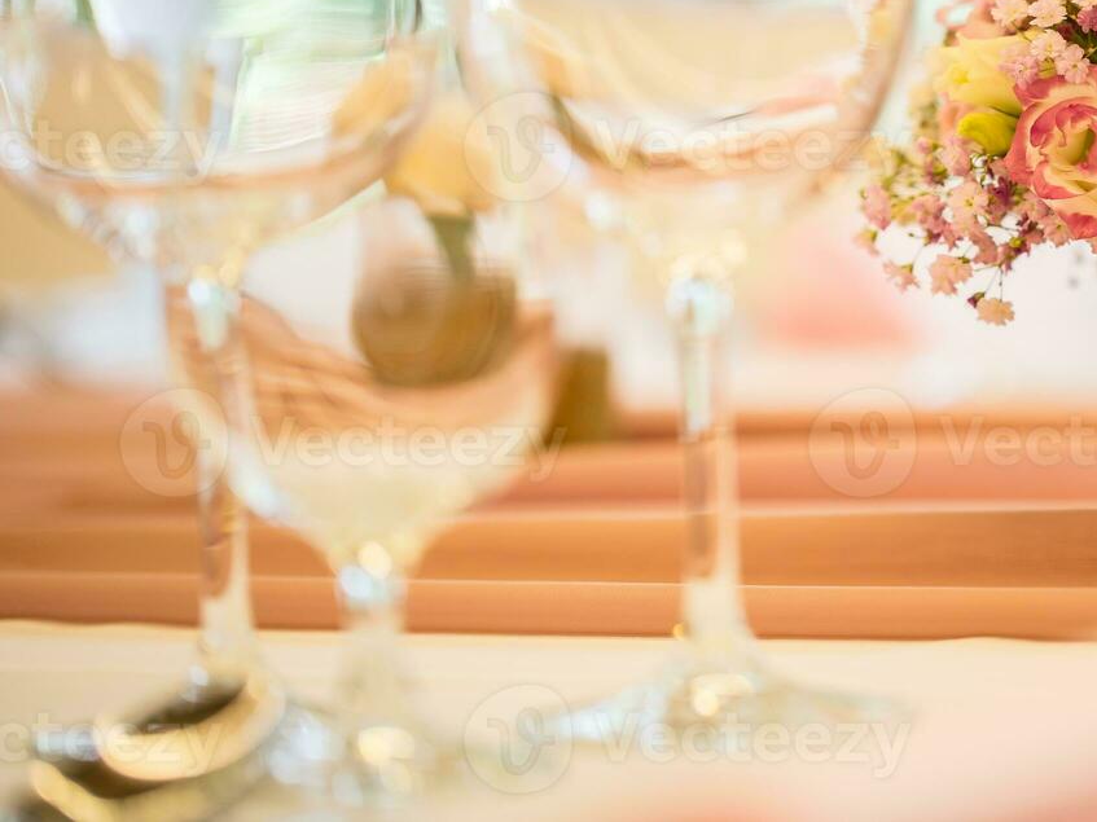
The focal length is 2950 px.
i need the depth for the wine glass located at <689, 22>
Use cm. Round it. Estimated at 62 cm.
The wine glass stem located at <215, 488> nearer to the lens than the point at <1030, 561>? yes
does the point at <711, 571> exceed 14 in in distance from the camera yes
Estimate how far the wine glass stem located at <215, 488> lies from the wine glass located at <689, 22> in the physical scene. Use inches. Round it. 6 in or so.
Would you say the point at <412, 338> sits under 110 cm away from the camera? yes
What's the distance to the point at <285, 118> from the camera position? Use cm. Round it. 60 cm or so.
